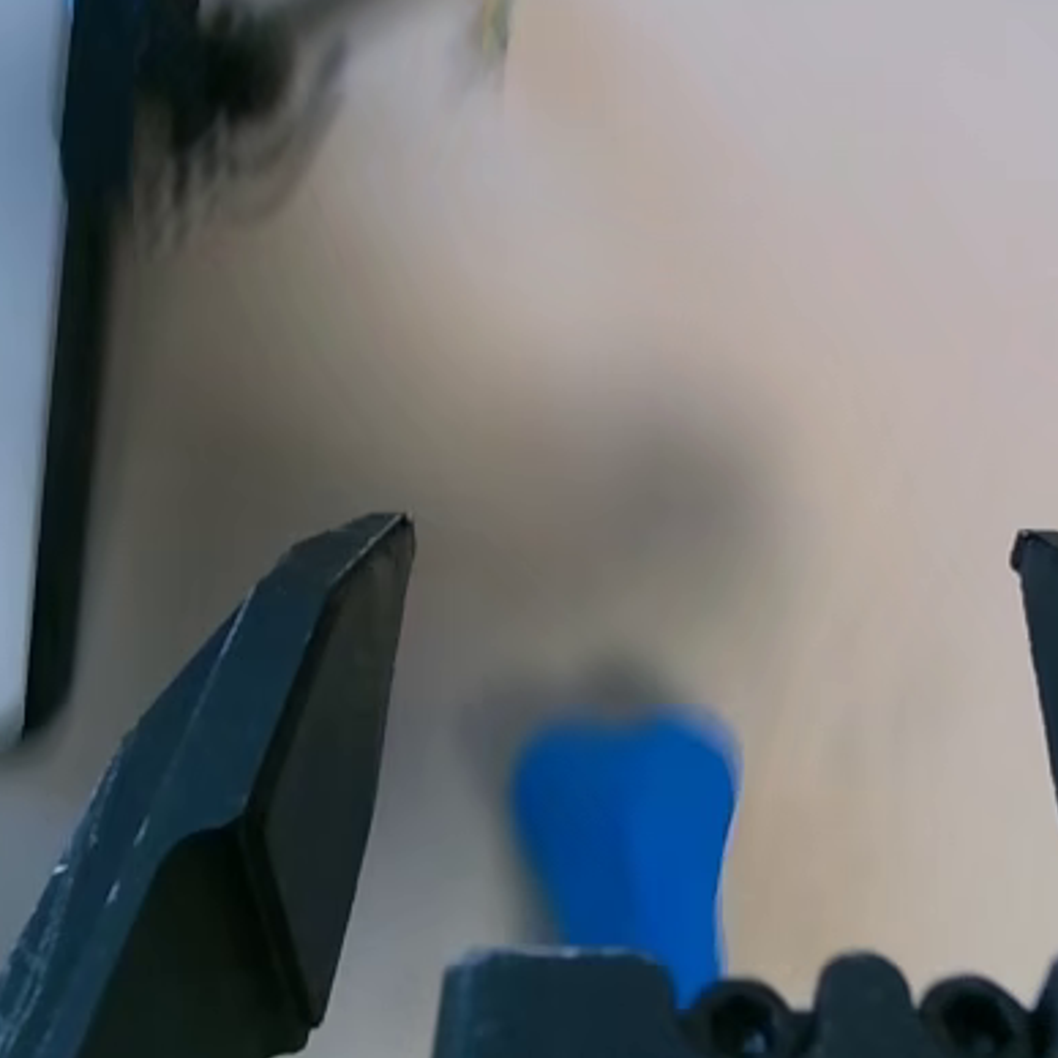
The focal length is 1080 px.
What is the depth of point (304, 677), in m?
0.086
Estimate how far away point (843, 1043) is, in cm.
6.5
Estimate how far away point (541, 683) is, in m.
0.151
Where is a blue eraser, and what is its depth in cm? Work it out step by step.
Pixel: (623, 841)
Opposite edges: (522, 854), (723, 854)
Span in the image = 723 - 522 = 201 px
Real span ≈ 2.8 cm
Depth = focal length * real span / span in the image = 1080 * 2.8 / 201 = 15.0 cm
